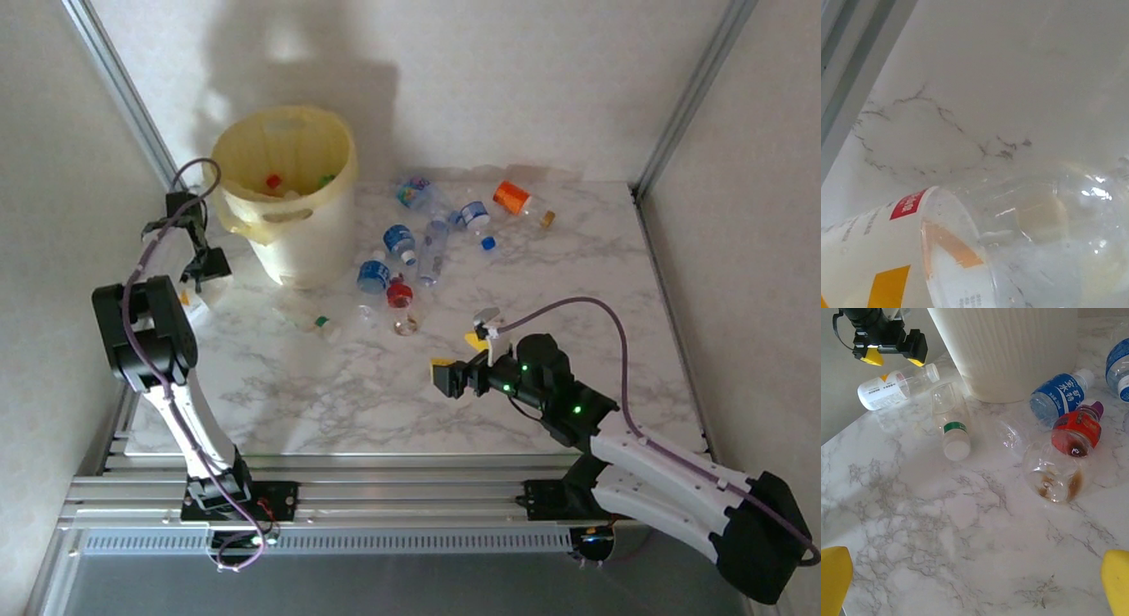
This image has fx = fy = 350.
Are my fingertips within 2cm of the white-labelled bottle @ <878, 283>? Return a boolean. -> false
